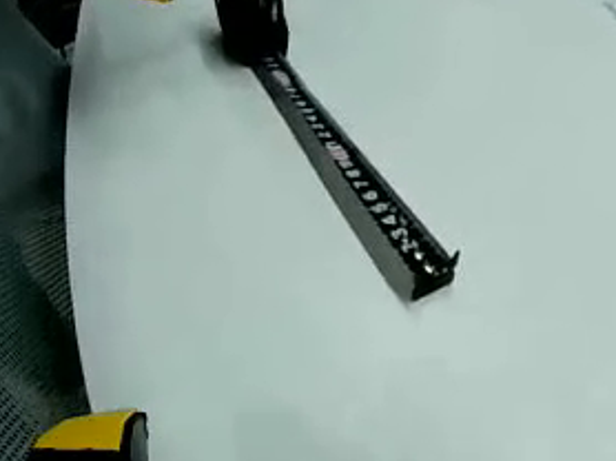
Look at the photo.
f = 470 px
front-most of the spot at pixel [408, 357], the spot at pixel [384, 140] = The spot at pixel [408, 357]
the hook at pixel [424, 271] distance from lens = 8.4 in
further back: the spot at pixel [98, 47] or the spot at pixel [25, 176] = The spot at pixel [98, 47]
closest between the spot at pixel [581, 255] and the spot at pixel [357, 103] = The spot at pixel [581, 255]
